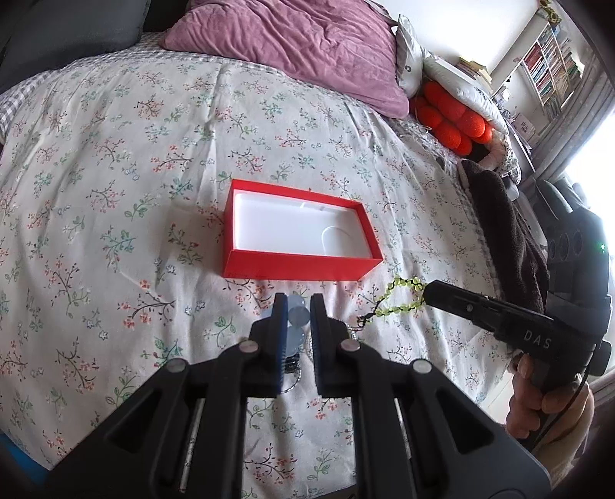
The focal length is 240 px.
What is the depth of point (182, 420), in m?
0.049
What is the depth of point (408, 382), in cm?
6.0
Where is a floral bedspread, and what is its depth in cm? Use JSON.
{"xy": [120, 160], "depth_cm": 24.5}
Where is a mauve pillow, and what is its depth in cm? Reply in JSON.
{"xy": [338, 45], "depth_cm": 52.5}
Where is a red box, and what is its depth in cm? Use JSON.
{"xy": [265, 217], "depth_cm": 25.9}
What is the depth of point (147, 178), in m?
0.253
